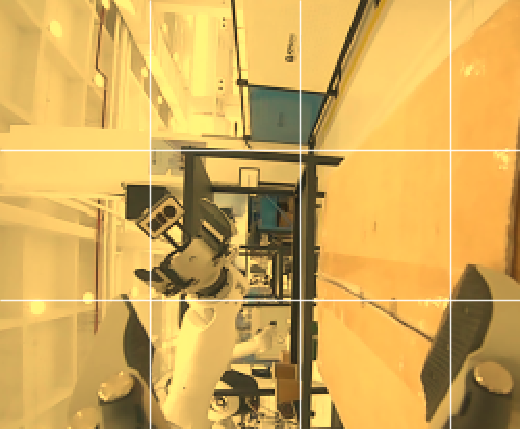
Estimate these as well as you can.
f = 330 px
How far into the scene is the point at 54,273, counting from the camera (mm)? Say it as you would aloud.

four thousand two hundred seventy-seven millimetres

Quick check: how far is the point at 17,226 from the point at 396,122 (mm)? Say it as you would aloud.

four thousand five hundred thirty-eight millimetres

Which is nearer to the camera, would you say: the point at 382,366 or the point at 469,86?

the point at 469,86

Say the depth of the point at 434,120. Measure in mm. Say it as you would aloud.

one hundred forty-three millimetres

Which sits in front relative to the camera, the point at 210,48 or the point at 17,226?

the point at 17,226

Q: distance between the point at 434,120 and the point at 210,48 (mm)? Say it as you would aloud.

six thousand four hundred fifty-one millimetres

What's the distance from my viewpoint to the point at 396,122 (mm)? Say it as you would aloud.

one hundred eighty-seven millimetres

